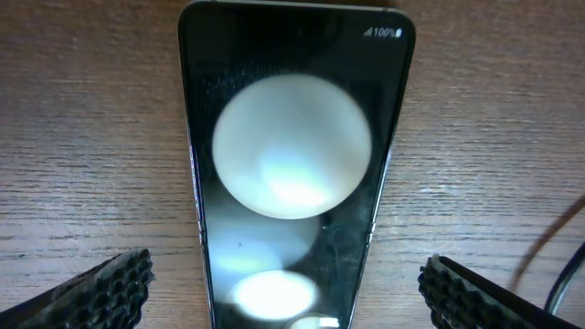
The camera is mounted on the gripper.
Question: in gripper frame, up/down to the phone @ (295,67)?
Answer: 59 mm up

Question: From where this photo was taken, how far away is the phone?
Answer: 90 mm

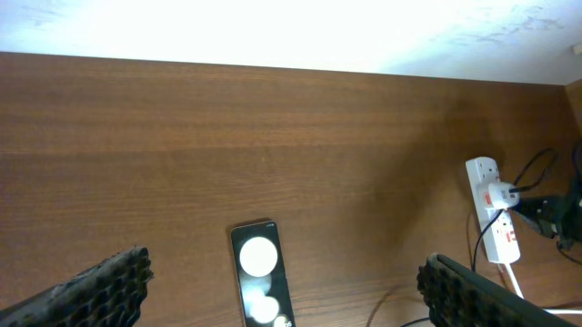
Question: in gripper frame, up/down to the phone?
Answer: 277 mm down

Question: From where this photo was taken, how far away is the phone?
Answer: 425 mm

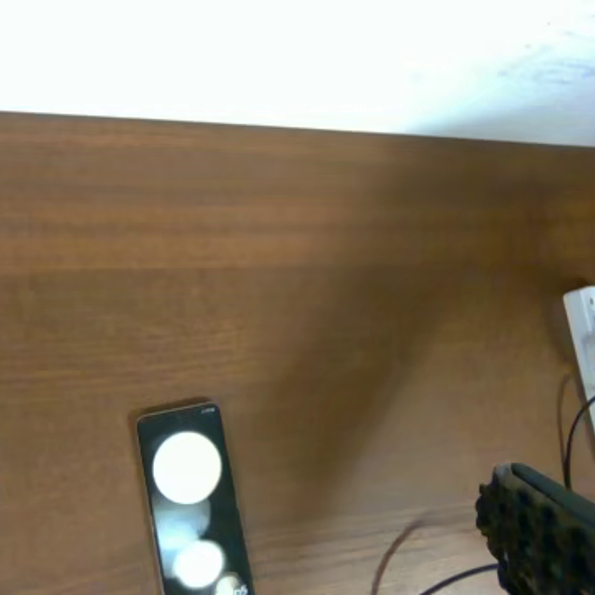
Question: in gripper frame, up/down to the phone?
Answer: 279 mm down

Question: From where this photo was taken, how far away is the phone?
Answer: 426 mm

